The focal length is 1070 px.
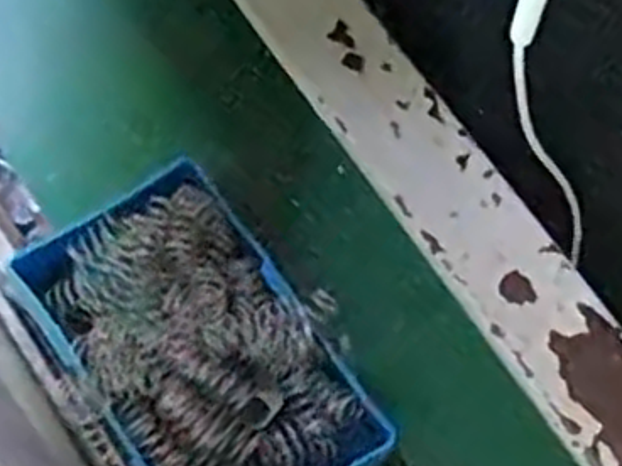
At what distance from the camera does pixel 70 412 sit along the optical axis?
1.046ft

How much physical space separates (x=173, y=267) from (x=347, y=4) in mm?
128

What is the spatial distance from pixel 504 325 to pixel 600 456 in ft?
0.172

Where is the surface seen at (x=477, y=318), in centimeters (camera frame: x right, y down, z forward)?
(5.6, 2.9, 35.8)

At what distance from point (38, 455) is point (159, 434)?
0.038m

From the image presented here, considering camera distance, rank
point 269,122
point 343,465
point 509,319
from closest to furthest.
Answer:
point 343,465 < point 509,319 < point 269,122

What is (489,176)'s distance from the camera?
0.377 meters

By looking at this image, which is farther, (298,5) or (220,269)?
(298,5)

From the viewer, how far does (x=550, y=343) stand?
1.164 ft

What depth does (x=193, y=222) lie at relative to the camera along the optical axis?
1.115 feet

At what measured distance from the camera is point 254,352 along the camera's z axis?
31.8 centimetres

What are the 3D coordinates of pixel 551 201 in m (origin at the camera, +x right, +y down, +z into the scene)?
(0.090, -0.012, 0.398)

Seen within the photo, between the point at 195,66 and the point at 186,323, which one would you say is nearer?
the point at 186,323

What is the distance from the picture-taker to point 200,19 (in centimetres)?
40.5

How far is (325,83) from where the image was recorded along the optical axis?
38.7 cm

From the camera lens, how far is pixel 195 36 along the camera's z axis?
402mm

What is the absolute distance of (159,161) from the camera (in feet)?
1.258

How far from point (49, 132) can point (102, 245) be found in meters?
0.067

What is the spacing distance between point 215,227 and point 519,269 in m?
0.106

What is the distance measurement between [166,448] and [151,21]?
16.8 centimetres

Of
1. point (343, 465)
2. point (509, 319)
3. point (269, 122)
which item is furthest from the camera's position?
point (269, 122)

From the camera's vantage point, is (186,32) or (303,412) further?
(186,32)

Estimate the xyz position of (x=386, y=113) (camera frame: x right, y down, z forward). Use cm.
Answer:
(2.7, -4.2, 38.3)
